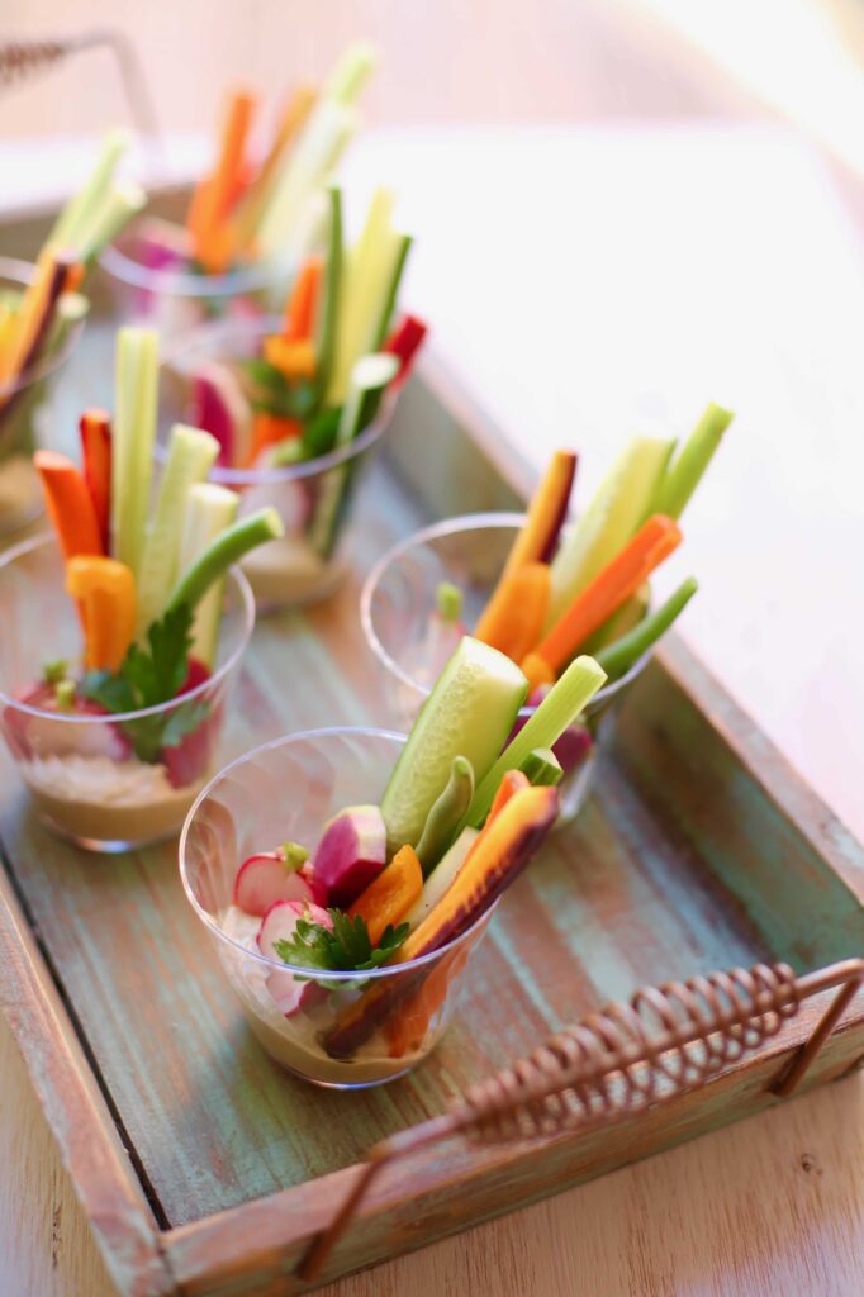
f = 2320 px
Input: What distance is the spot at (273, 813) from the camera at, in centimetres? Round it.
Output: 60 centimetres.
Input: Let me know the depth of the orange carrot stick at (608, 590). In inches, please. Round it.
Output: 24 inches.
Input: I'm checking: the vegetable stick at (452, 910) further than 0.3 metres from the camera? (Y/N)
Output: Y.
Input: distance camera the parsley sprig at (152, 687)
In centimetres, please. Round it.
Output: 62 centimetres.
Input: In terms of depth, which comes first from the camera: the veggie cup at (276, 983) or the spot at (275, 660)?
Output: The veggie cup at (276, 983).
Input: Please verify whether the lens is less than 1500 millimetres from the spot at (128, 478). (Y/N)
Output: Y.
